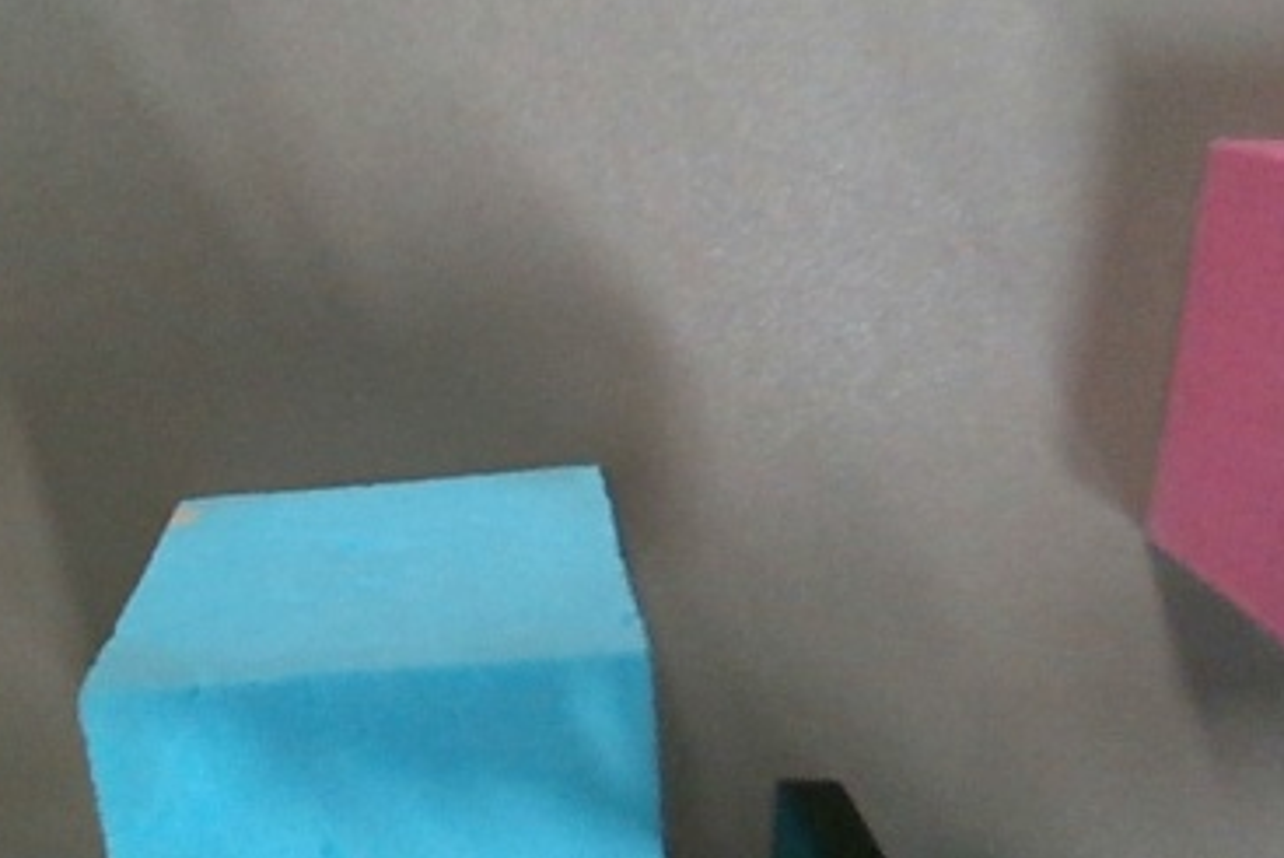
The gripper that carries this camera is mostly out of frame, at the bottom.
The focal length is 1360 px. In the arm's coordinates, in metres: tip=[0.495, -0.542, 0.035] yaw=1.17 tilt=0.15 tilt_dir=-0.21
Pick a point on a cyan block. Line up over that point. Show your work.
Cyan block: at (386, 828)
Where the gripper would land: (377, 850)
Offset right in the picture ≈ 0.002 m
Offset up in the picture ≈ 0.016 m
Picture right, in the arm's axes = (cos(yaw), sin(yaw)) = (cos(1.17), sin(1.17)) = (0.390, 0.921)
Picture up, in the arm's axes = (-sin(yaw), cos(yaw)) = (-0.921, 0.390)
Move = offset right × picture right + offset up × picture up = 0.002 × (0.390, 0.921) + 0.016 × (-0.921, 0.390) = (-0.014, 0.008) m
New position = tip + move = (0.495, -0.542) + (-0.014, 0.008) = (0.481, -0.534) m
Distance to move = √((-0.014)² + 0.008²) = 0.016 m
Lined up before the move (within 0.02 m)? 0.016 < 0.02, so yes
